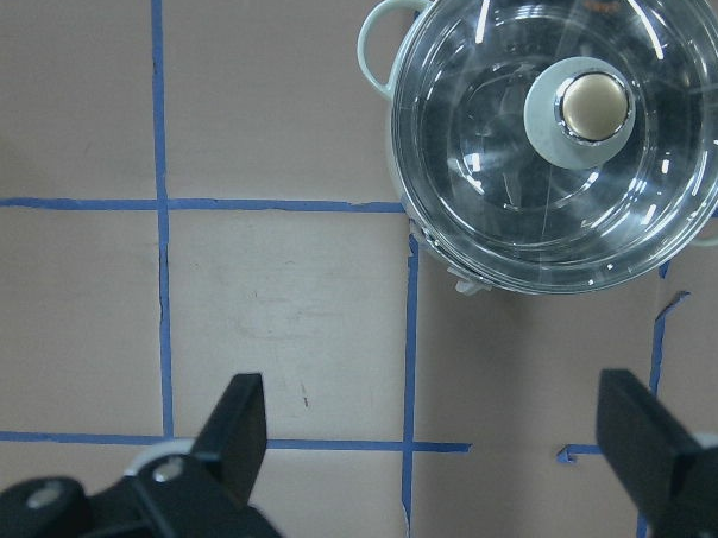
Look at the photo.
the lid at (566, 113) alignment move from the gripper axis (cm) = 8.7 right; 8.3 up
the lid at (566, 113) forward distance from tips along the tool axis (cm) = 18.7
